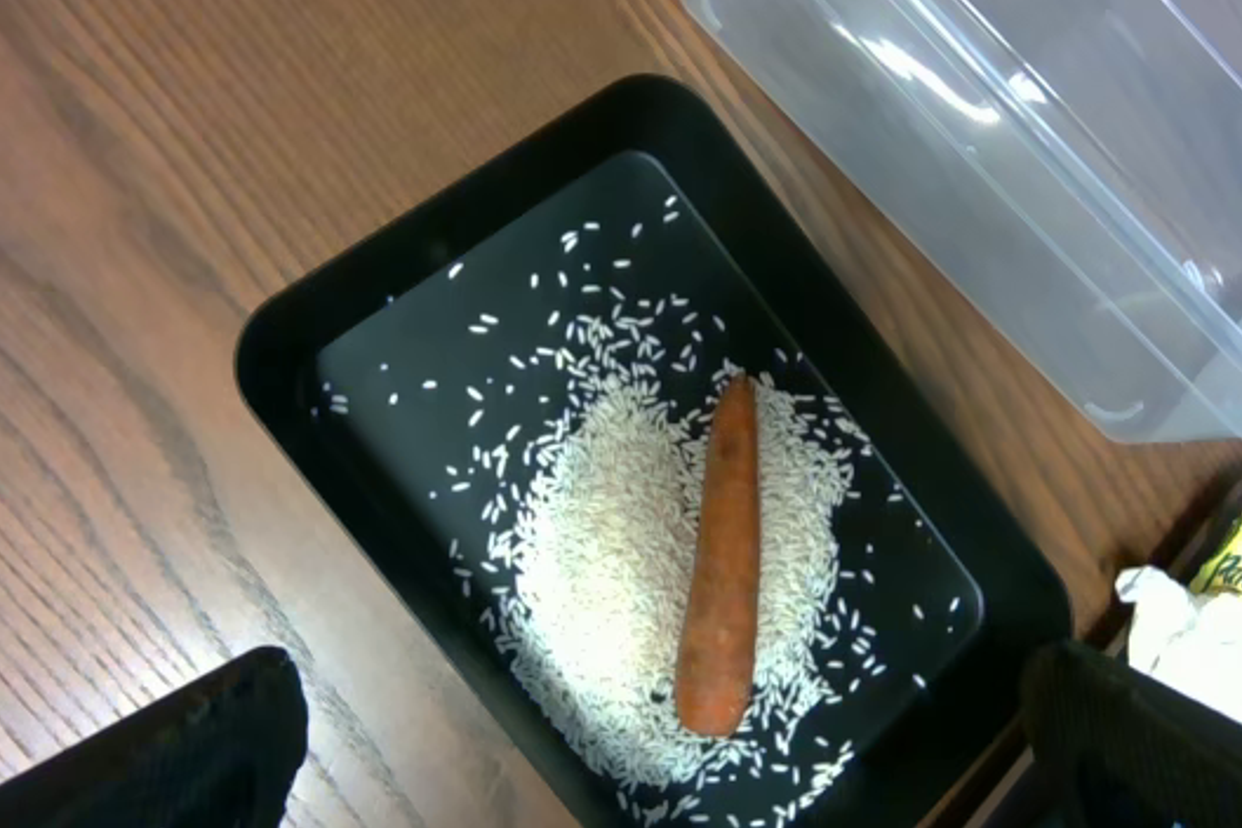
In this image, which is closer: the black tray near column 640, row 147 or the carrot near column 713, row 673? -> carrot
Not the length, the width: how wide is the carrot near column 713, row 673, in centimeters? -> 2.1
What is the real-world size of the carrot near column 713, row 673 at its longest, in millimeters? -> 128
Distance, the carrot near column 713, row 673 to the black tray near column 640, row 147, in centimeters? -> 20.1
